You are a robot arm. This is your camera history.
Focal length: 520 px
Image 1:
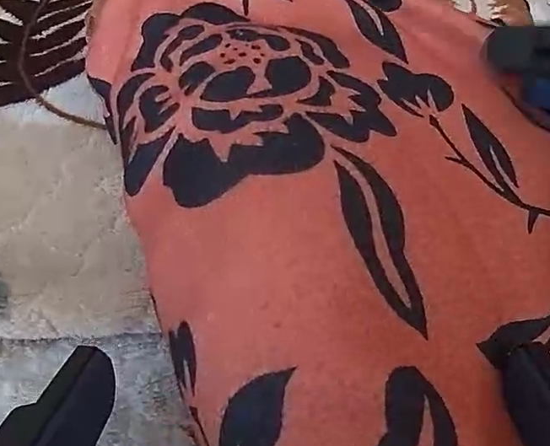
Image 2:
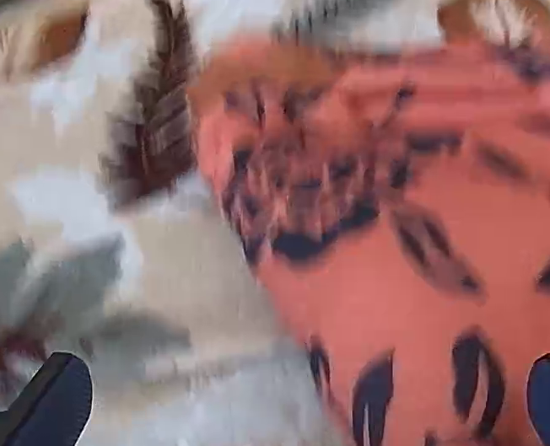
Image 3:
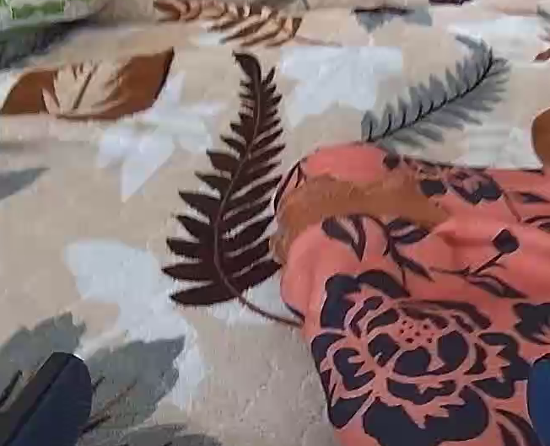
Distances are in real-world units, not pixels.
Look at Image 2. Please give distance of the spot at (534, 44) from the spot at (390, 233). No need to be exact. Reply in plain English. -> Straight-line distance, the spot at (534, 44) to the spot at (390, 233): 11 in.
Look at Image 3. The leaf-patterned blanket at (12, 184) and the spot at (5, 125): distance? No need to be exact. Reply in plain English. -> As the crow flies, the leaf-patterned blanket at (12, 184) to the spot at (5, 125) is 2 in.
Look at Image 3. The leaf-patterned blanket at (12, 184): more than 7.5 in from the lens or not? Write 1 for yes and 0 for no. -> 1
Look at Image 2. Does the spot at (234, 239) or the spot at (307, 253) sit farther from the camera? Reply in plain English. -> Of the spot at (234, 239) and the spot at (307, 253), the one sitting further away is the spot at (234, 239).
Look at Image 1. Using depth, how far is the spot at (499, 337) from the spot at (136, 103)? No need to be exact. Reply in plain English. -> The straight-line distance between the spot at (499, 337) and the spot at (136, 103) is 4 in.
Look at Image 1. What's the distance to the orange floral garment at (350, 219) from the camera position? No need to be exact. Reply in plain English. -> From where the picture was taken, the orange floral garment at (350, 219) is about 4 in away.
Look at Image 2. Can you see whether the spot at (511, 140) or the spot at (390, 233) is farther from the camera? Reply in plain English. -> Comparing how far the spot at (511, 140) and the spot at (390, 233) are from the camera, the farther is the spot at (511, 140).
